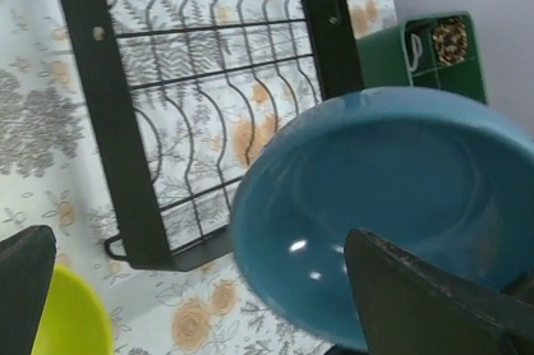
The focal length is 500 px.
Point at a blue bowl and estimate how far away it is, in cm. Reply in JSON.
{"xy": [424, 167], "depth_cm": 18.3}
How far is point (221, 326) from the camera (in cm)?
42.7
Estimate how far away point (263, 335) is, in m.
0.463
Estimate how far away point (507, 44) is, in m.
0.660
